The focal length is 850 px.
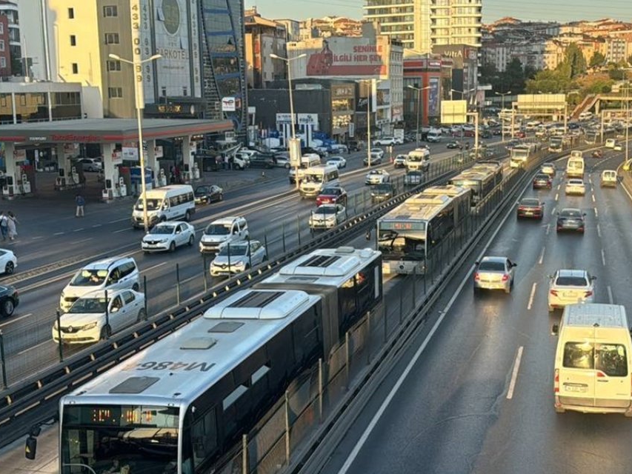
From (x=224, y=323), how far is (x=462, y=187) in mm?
31450

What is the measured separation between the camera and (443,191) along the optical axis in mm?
39882

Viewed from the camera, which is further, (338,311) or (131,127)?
(131,127)

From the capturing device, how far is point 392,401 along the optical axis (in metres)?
18.0

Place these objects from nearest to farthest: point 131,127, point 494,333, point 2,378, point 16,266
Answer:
point 2,378, point 494,333, point 16,266, point 131,127

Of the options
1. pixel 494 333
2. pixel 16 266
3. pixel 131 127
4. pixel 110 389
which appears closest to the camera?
pixel 110 389

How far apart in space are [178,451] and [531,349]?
1293cm

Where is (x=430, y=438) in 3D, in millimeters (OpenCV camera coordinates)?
(2127, 3739, 15728)

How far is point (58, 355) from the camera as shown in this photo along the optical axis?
67.8ft

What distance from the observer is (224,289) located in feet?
94.0

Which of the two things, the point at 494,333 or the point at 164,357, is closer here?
the point at 164,357

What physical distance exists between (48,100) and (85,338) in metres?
62.2

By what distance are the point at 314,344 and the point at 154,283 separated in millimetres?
14769

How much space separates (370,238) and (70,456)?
29.9m

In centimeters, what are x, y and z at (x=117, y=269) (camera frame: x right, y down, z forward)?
(-647, 105, 2822)

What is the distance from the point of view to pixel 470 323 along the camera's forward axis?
2489 centimetres

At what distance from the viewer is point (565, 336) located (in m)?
16.4

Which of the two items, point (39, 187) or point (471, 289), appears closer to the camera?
point (471, 289)

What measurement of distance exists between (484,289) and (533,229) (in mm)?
17540

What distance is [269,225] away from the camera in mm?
46457

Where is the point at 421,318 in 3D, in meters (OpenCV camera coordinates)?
(3.12, 2.43, 25.18)

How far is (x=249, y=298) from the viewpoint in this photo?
1719 cm

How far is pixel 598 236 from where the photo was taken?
4261 centimetres
